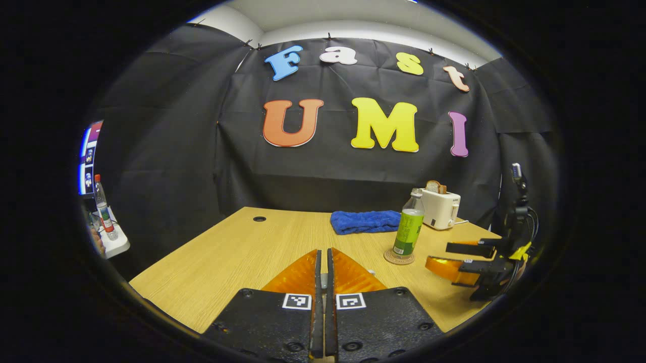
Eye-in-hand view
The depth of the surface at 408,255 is 33 cm.
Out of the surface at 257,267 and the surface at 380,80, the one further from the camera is the surface at 380,80.
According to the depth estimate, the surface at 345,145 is 68 cm from the camera.
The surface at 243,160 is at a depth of 70 cm.
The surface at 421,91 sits 61 cm from the camera.
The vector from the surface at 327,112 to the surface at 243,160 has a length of 47 cm.
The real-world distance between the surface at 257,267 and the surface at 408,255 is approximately 36 cm.
